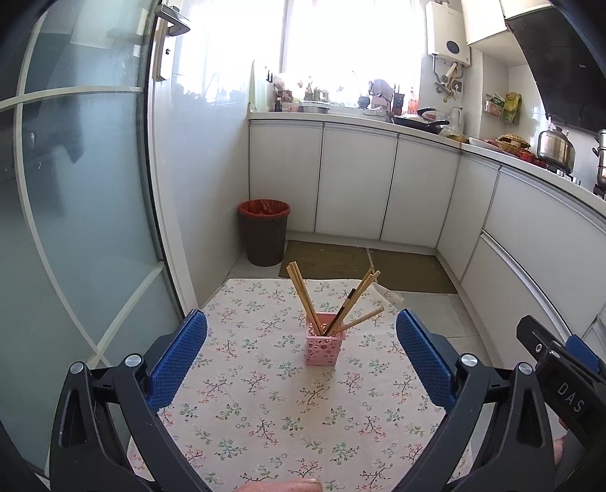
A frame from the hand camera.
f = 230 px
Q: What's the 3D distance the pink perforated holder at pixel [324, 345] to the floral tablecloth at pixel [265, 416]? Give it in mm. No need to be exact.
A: About 188 mm.
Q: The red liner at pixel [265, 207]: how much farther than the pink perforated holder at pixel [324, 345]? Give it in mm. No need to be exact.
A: About 842 mm.
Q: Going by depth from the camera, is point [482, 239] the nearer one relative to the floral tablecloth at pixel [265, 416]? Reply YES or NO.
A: NO.
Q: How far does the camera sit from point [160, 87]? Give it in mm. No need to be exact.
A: About 305 mm.
